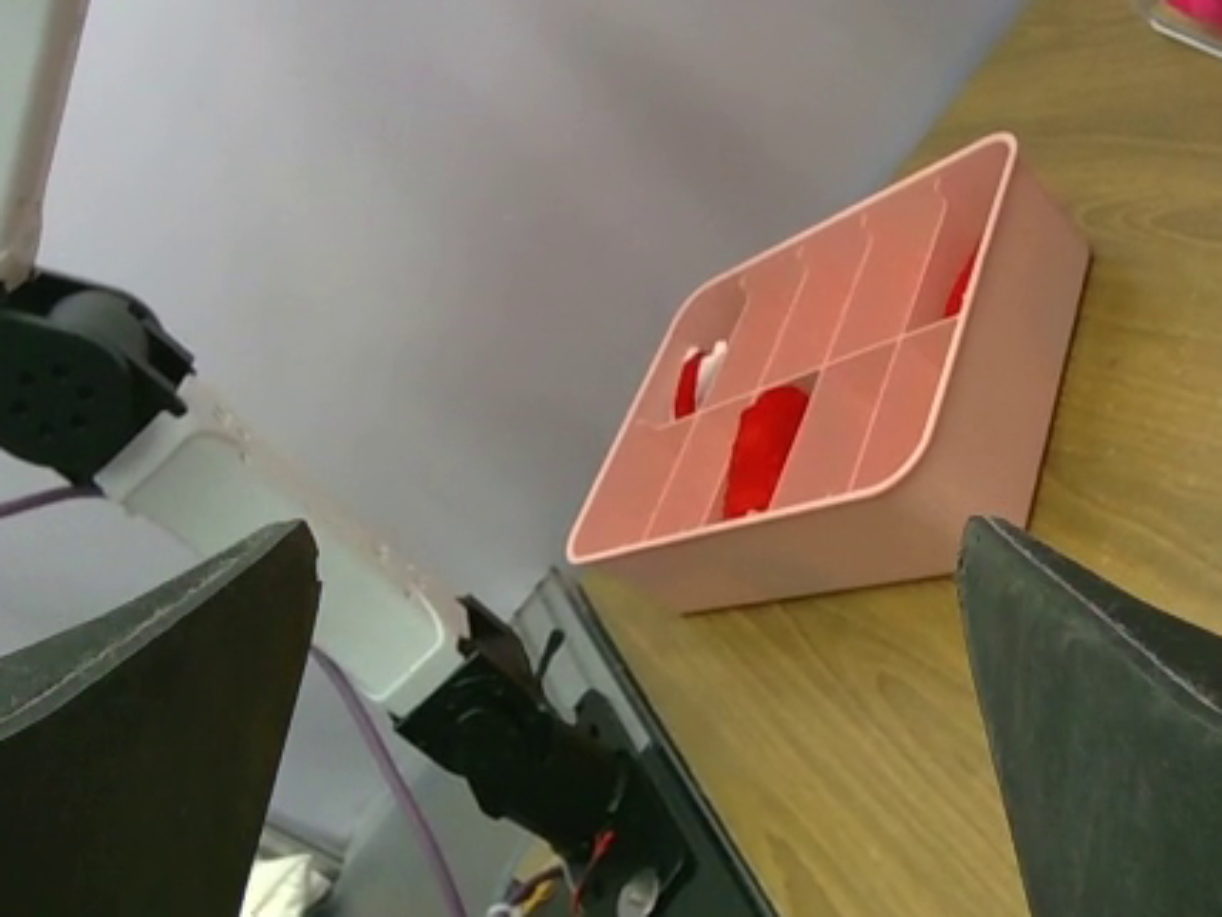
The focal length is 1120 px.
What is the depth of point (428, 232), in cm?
83.6
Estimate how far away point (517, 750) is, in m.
0.59
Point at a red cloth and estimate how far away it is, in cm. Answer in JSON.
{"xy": [770, 422], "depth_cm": 63.0}
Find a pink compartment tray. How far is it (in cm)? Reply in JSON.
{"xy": [890, 394], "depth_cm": 57.0}
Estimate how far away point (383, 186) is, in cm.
81.8
